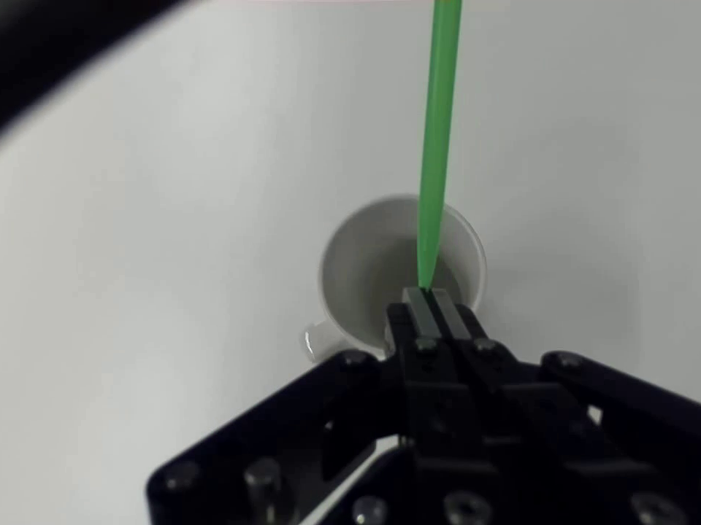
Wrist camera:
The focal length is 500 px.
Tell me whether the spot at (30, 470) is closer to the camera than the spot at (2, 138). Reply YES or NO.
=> YES
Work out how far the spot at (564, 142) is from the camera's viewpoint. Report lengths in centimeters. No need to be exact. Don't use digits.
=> thirty-seven centimetres
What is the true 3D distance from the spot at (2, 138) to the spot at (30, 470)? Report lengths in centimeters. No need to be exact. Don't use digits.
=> thirty-four centimetres
